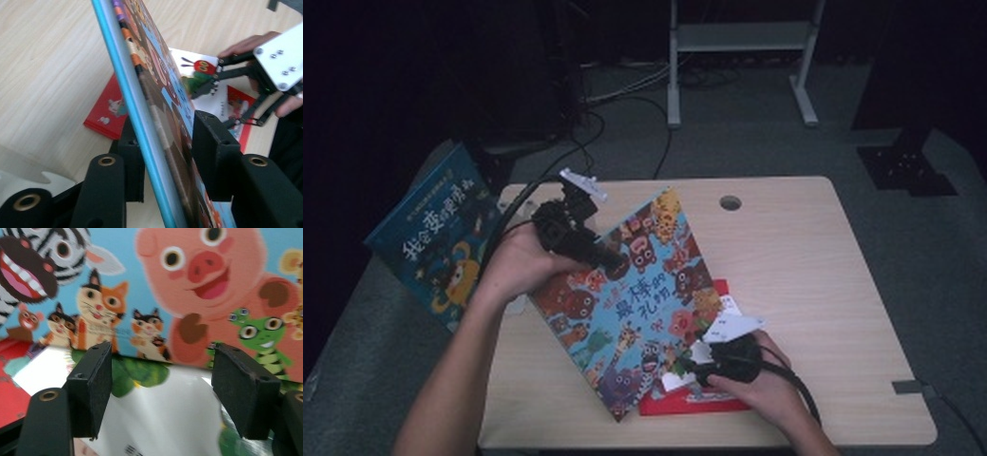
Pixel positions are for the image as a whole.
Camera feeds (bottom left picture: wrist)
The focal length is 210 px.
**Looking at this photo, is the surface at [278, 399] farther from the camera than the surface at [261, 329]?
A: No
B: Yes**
A

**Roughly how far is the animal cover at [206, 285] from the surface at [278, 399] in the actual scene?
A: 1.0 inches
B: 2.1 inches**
B

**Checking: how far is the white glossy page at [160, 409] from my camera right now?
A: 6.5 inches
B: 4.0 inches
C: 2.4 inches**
B

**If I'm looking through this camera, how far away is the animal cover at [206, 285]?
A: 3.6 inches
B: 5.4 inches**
A

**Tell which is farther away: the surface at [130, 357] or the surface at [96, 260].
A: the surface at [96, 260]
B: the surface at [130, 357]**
B

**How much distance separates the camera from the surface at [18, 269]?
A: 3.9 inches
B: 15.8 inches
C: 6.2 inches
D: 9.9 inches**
A

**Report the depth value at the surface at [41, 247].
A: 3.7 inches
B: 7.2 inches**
A

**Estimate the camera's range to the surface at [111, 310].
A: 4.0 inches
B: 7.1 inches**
A

